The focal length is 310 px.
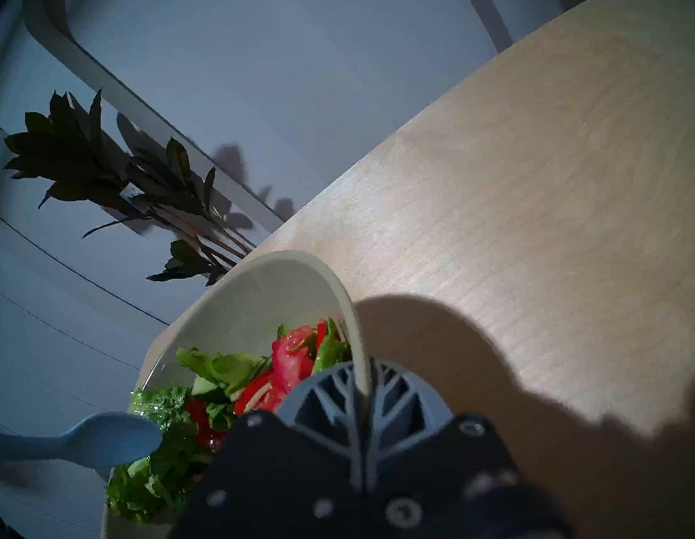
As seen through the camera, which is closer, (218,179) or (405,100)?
(405,100)

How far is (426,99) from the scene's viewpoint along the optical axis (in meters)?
1.252

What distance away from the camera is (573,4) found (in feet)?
3.440

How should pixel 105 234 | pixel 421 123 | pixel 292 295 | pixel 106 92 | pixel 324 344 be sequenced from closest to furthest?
pixel 324 344
pixel 292 295
pixel 421 123
pixel 106 92
pixel 105 234

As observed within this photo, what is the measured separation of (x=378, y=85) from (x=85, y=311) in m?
2.179

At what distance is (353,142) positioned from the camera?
1459 millimetres

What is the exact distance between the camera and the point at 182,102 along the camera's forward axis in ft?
4.242

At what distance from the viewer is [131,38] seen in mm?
1080

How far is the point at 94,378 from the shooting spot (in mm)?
2025

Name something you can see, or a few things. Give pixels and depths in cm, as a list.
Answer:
- bowl [349, 315]: 11.9 cm

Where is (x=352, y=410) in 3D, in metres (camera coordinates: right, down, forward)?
(0.001, 0.040, 0.084)

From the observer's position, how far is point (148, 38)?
1092 millimetres

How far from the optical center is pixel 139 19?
103.2 cm

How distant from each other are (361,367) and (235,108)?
153.5cm

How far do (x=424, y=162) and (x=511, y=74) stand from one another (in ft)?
0.441

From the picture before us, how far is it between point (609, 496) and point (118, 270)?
2.262 meters

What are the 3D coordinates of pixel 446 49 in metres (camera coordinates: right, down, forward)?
(0.388, -0.875, 1.110)

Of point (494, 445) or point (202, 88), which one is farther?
point (202, 88)
